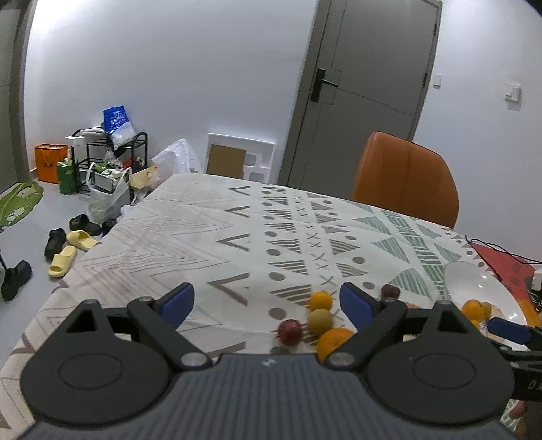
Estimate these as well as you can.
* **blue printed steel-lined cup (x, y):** Not in the image
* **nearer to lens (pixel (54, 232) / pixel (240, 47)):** Pixel (54, 232)
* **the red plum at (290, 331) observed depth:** 211 mm
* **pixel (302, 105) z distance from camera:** 1507 mm
